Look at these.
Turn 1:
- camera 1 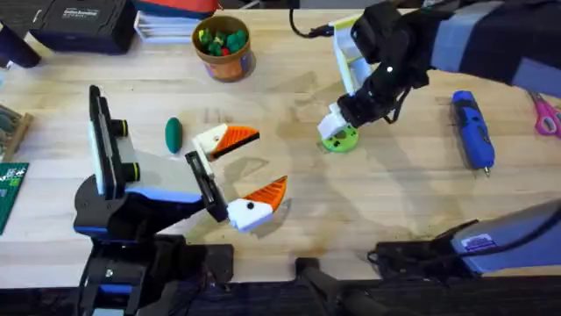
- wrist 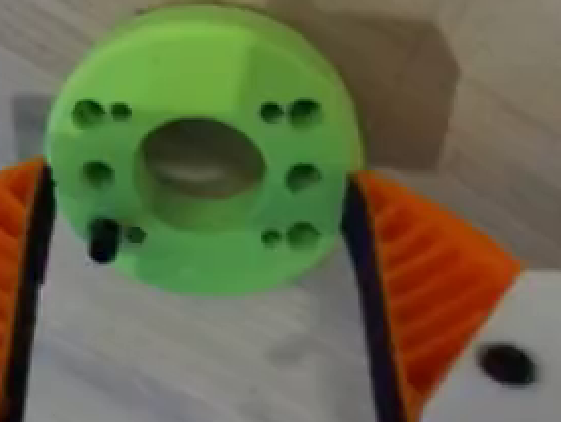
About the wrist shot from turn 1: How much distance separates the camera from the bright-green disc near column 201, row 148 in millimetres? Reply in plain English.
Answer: Relative to the camera, the bright-green disc near column 201, row 148 sits at a depth of 222 mm.
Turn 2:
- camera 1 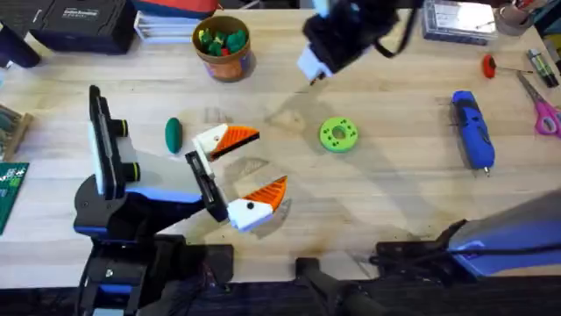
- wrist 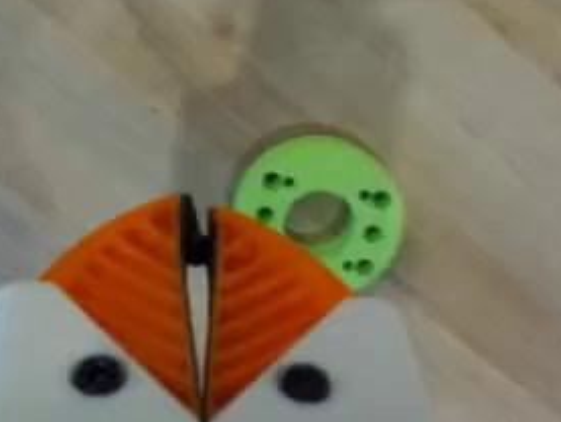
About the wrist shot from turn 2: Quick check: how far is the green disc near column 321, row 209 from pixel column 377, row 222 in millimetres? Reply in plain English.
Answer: The direct distance between the green disc near column 321, row 209 and pixel column 377, row 222 works out to 31 mm.
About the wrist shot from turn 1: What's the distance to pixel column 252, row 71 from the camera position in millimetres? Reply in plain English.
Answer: Pixel column 252, row 71 appears at a camera distance of 189 mm.
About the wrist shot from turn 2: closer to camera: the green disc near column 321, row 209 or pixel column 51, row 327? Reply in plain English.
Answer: From the camera's viewpoint, the closer of the green disc near column 321, row 209 and pixel column 51, row 327 is pixel column 51, row 327.
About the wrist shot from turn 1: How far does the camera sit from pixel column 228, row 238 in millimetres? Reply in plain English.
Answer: Along the camera's viewing axis, pixel column 228, row 238 is 220 mm out.
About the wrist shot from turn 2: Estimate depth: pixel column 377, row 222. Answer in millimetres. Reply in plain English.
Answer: From the lens, pixel column 377, row 222 is about 401 mm away.
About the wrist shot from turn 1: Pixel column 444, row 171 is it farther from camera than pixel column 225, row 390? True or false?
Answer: False.
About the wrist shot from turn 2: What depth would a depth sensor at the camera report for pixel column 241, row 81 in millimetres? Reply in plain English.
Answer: The depth at pixel column 241, row 81 is 385 mm.
